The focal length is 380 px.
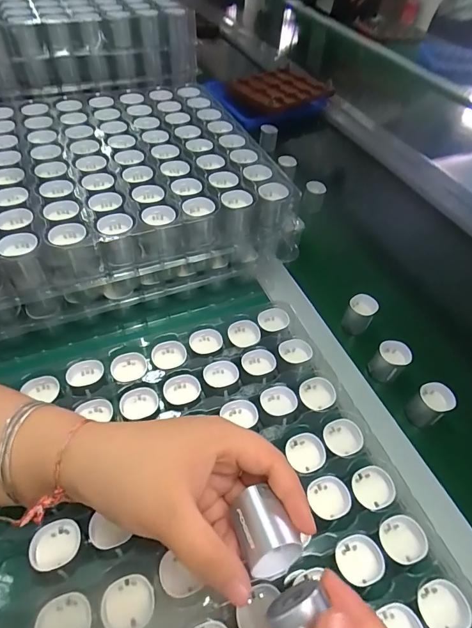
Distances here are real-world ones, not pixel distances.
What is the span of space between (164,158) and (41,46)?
241 millimetres

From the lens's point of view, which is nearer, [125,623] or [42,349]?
[125,623]

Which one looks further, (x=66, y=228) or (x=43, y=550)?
(x=66, y=228)

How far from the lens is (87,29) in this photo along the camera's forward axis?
47.6 centimetres

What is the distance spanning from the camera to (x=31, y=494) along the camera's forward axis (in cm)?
21.9

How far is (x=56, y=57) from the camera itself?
19.05 inches

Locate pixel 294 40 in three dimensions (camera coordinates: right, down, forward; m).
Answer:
(0.266, -1.243, 1.723)

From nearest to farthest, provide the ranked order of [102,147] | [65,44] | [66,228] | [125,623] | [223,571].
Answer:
[223,571]
[125,623]
[66,228]
[102,147]
[65,44]

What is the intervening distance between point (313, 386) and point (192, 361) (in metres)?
0.109

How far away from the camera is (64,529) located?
25.8cm

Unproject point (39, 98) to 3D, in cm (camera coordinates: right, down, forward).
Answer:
(-24.7, -27.1, 47.6)

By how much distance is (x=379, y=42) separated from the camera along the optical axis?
3.920 ft

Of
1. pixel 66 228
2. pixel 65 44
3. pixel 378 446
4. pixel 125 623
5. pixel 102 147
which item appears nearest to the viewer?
pixel 125 623

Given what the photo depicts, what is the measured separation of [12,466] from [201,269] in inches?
9.82

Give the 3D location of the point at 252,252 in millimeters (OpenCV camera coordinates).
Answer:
(18, -68, 425)

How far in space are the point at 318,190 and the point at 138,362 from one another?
373 mm

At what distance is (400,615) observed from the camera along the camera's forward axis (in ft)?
0.792

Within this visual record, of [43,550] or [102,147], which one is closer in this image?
[43,550]

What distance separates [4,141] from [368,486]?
48.7 centimetres

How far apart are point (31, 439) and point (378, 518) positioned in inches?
9.30

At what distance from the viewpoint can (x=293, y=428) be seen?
0.305 m

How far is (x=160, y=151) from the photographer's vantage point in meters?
0.420

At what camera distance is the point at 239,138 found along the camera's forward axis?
441 millimetres
